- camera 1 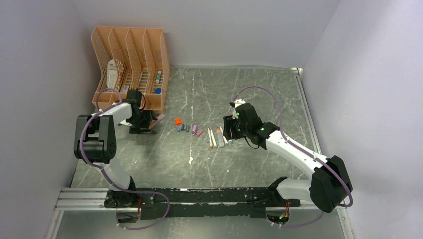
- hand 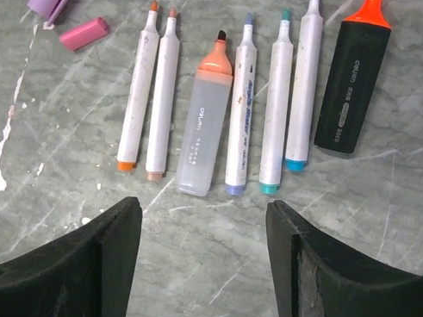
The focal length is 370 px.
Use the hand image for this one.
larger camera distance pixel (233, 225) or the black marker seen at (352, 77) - Pixel (233, 225).
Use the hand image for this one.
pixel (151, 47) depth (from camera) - 24.0cm.
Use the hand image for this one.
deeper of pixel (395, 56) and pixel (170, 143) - Pixel (170, 143).
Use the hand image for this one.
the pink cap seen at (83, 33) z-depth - 24.8cm.
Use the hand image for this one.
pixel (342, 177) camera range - 23.2cm.
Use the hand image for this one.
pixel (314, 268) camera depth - 7.6cm.
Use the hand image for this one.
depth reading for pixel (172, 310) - 26.7cm.
